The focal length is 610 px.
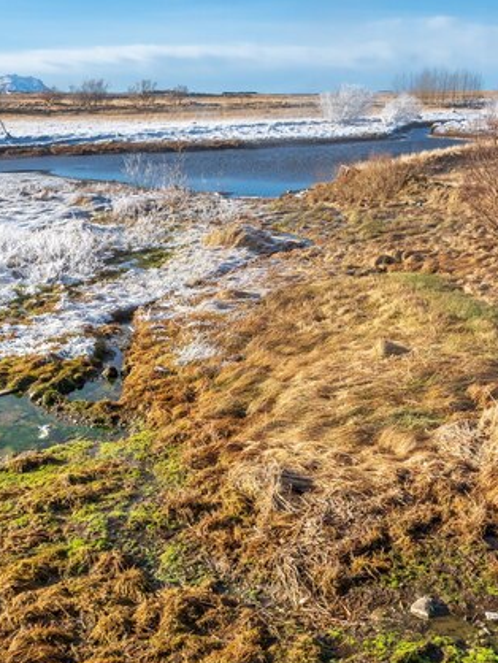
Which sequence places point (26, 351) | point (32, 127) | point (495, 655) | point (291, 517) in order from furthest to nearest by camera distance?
point (32, 127) → point (26, 351) → point (291, 517) → point (495, 655)

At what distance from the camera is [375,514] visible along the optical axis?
6.07 meters

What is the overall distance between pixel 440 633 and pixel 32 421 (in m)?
6.77

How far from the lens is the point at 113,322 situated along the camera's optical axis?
13.8 m

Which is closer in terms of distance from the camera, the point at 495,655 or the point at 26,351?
the point at 495,655

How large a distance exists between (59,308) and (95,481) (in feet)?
26.5

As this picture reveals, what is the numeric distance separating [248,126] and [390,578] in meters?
60.6

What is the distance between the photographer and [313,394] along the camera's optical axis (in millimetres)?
8805

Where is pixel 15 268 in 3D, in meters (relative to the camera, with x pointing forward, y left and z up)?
(17.29, 6.68, 1.77)

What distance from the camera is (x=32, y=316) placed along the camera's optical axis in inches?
551

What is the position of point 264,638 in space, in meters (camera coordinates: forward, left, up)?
(4.77, -0.13, -2.49)

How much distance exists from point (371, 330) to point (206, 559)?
6602 mm

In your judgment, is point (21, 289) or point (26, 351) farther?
point (21, 289)

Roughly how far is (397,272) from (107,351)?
24.9 ft

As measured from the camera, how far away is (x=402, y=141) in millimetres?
52284

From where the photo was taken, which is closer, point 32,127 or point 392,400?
point 392,400

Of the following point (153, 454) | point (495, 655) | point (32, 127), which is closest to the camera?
point (495, 655)

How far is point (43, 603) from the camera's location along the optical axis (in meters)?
5.15

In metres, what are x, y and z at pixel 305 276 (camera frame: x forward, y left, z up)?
(15.89, -1.42, 1.36)

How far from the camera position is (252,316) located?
1284 centimetres

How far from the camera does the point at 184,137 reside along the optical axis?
2074 inches

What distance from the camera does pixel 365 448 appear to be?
23.7 feet

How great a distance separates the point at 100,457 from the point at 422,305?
704cm
